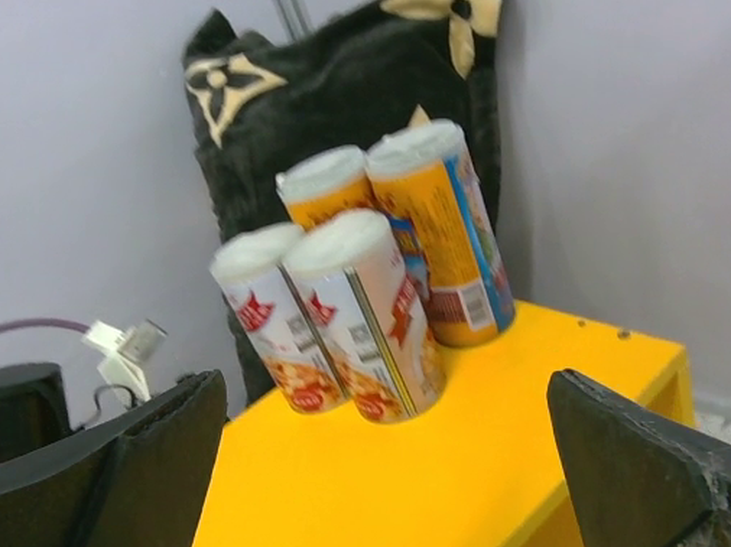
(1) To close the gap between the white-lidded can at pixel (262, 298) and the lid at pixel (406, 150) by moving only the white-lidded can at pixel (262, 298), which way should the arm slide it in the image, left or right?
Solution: right
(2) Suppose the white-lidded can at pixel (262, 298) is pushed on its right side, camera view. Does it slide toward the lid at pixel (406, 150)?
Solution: no
